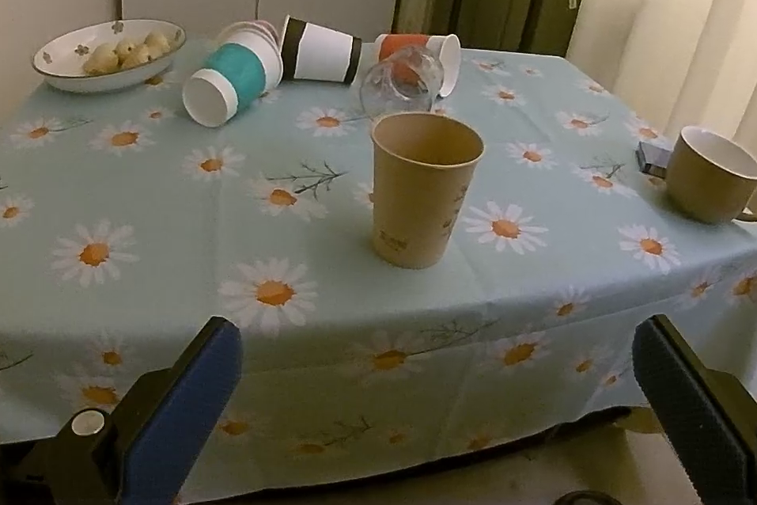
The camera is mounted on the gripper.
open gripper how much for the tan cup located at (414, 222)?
6 cm.
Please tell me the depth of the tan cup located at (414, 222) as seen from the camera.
30 cm.
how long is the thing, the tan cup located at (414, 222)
10 cm.
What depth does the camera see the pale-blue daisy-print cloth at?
30 cm.
